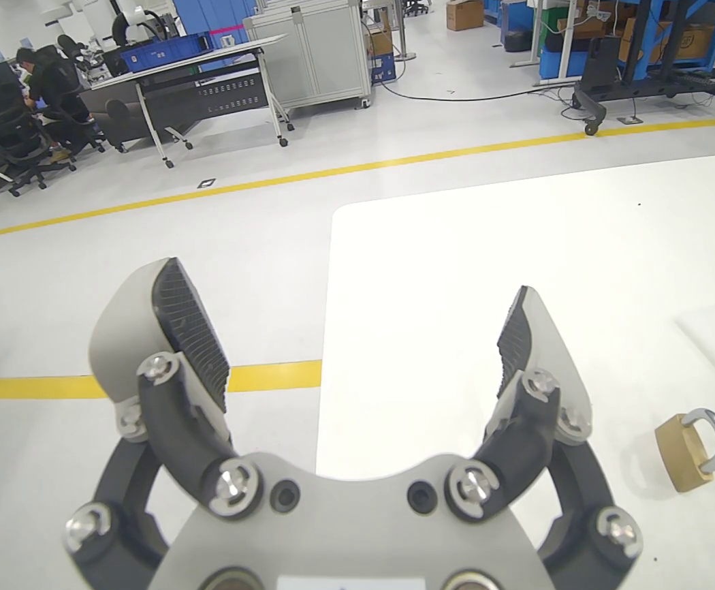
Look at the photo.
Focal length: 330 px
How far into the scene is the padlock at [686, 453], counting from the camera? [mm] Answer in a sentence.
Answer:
In camera coordinates, the padlock at [686, 453] has a depth of 207mm.
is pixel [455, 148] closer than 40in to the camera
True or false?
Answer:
false
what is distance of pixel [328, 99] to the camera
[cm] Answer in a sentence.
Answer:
The distance from the camera to pixel [328, 99] is 281.1cm.
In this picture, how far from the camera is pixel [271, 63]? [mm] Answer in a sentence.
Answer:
The z-distance from the camera to pixel [271, 63] is 2607mm.
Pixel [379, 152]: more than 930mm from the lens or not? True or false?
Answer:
true
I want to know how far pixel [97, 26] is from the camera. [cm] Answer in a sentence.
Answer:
Pixel [97, 26] has a depth from the camera of 263.8cm.
